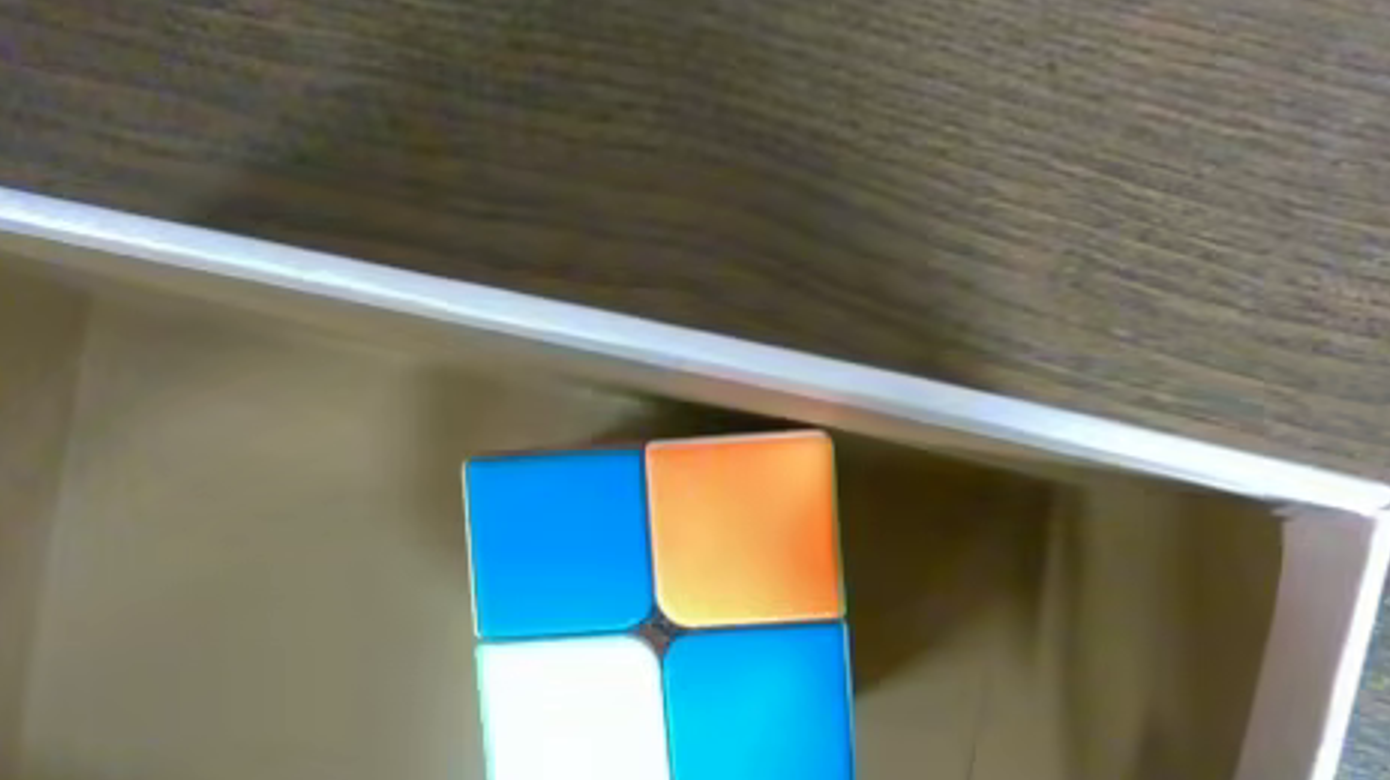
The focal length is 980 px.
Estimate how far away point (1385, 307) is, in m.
0.175
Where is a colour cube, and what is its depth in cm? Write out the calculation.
Pixel: (652, 550)
Opposite edges: (478, 640), (843, 614)
Size in the image = sqrt((843 - 478)^2 + (640 - 614)^2) = 366 px
Physical size ≈ 4.9 cm
Distance = focal length * physical size / size in the image = 980 * 4.9 / 366 = 13.1 cm
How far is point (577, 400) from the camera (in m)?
0.180
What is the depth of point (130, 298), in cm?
18.3
